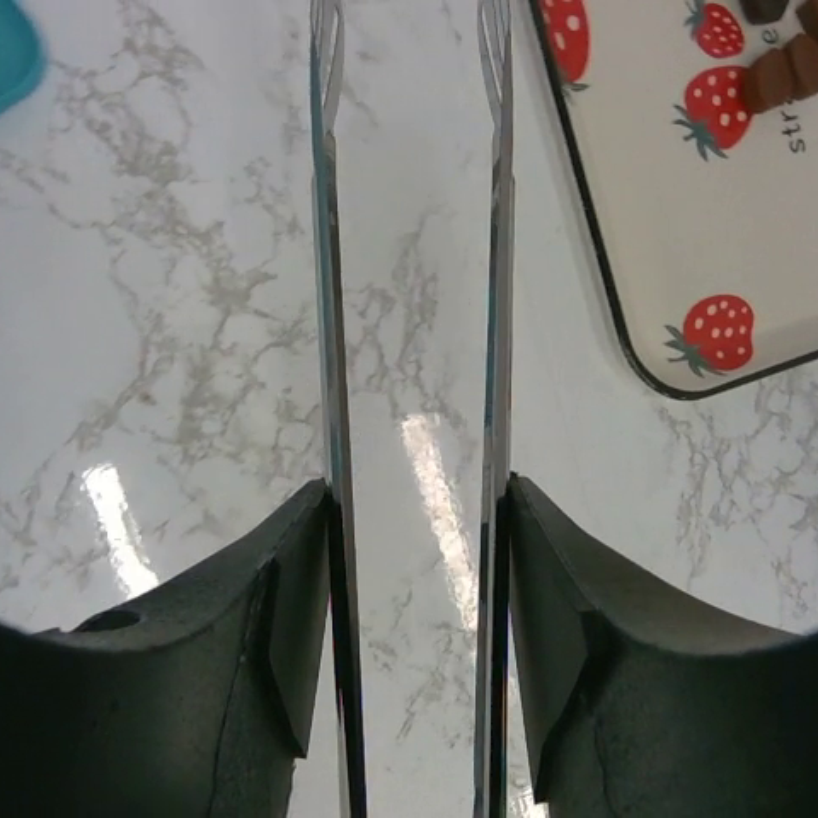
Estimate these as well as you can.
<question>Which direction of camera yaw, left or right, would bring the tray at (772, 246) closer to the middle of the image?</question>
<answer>right</answer>
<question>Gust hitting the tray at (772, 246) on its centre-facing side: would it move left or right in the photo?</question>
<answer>right</answer>
